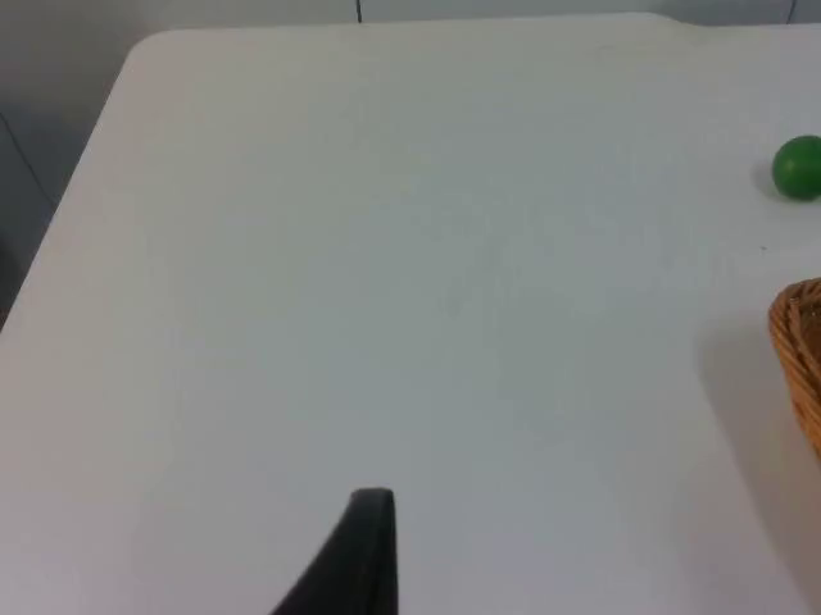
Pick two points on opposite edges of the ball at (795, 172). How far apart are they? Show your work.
Real size: about 4.4 cm
Edges: (795, 137), (795, 200)
Apparent size = 200 - 137 = 63 px
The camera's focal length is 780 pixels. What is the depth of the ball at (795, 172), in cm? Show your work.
Distance = focal length * real size / apparent size = 780 * 4.4 / 63 = 54.5 cm
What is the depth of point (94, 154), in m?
0.66
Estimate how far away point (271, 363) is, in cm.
50.6
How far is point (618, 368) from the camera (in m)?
0.49
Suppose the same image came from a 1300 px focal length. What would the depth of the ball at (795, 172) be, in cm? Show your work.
Distance = focal length * real size / apparent size = 1300 * 4.4 / 63 = 90.8 cm
